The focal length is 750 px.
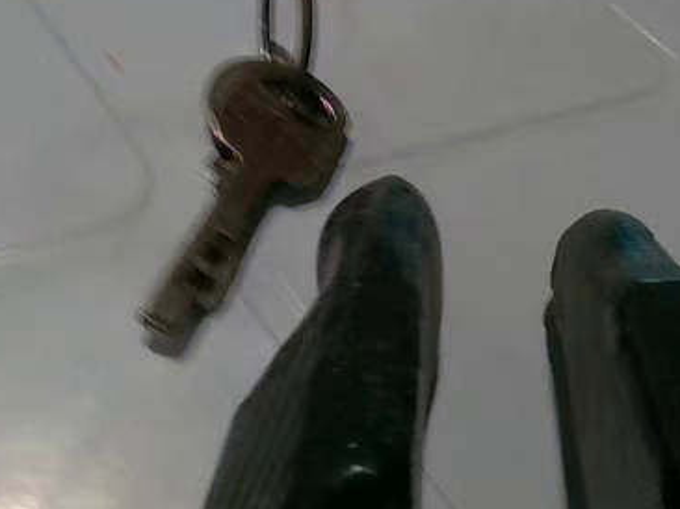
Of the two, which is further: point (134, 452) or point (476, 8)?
point (476, 8)

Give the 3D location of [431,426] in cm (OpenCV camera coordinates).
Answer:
(1.1, 2.1, 9.2)

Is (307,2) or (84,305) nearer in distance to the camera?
(84,305)

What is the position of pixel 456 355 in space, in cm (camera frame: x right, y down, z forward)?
(1.5, 1.3, 9.8)

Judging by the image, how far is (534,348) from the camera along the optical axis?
0.102 m

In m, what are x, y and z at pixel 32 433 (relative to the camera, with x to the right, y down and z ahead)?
(-0.035, 0.020, 0.091)

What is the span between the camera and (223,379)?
94 millimetres

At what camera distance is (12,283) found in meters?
0.099

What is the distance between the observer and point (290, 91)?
0.387ft

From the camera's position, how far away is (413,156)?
4.78 inches

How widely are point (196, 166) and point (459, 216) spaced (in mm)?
40

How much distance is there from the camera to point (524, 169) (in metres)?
0.124

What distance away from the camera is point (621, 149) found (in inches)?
5.24

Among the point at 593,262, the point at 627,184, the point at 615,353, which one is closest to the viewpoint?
the point at 615,353

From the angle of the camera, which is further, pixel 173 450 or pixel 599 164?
pixel 599 164

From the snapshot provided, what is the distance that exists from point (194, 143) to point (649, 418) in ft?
0.248

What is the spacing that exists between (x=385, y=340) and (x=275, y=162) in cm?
3.8

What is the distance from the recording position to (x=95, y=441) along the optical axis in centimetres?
9.1

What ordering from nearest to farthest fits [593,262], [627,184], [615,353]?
1. [615,353]
2. [593,262]
3. [627,184]

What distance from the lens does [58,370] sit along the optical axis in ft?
0.310

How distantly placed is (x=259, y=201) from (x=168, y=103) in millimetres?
25

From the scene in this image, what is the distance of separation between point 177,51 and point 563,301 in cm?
7.4

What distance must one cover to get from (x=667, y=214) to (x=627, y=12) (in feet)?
0.204
